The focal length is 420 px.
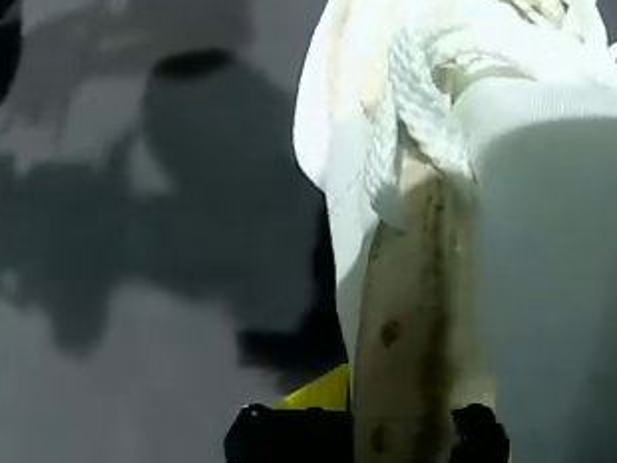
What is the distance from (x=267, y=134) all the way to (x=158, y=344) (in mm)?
119

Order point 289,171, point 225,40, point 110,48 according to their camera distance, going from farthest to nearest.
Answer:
point 110,48
point 225,40
point 289,171

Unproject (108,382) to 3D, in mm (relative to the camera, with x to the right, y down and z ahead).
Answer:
(-114, 83, 206)

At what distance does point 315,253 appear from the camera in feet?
0.614

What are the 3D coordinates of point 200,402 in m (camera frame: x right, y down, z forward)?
(-0.056, 0.083, 0.191)

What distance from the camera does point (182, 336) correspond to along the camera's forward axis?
198 millimetres

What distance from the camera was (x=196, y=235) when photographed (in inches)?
7.98

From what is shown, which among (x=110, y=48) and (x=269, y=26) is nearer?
(x=269, y=26)

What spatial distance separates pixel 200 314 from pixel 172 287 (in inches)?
0.81

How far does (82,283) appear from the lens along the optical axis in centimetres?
21.8

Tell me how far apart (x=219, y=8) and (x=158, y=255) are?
0.144 metres

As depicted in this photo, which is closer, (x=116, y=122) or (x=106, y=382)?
(x=106, y=382)

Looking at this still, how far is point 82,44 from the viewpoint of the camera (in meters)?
0.248

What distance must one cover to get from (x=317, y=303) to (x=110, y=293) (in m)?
0.117

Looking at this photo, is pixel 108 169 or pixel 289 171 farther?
pixel 108 169

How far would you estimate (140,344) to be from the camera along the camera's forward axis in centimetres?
20.3

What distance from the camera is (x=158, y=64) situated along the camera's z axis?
0.225 meters

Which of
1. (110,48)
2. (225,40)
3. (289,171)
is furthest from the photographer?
(110,48)

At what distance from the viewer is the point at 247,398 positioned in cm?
18.6

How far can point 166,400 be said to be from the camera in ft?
0.643

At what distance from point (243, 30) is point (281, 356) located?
0.171m

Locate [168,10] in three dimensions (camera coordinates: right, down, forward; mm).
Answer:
(-95, -136, 231)

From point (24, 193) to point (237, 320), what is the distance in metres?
0.183
